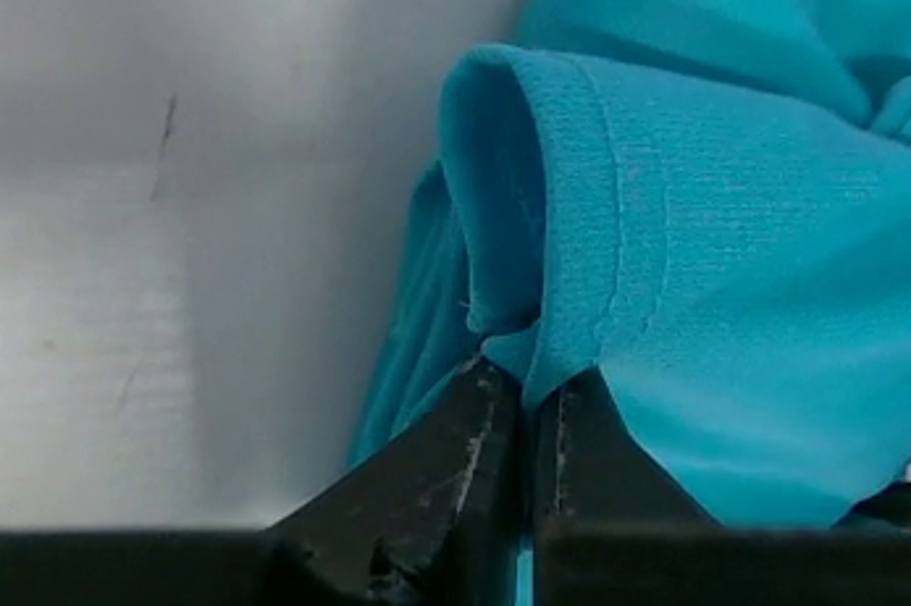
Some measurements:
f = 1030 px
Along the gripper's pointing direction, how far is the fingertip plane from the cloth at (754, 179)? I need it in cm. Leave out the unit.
2.8
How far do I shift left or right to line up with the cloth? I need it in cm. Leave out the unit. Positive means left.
-3.3
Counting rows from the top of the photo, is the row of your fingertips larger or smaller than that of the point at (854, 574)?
smaller
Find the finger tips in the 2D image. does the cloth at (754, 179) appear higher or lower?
higher
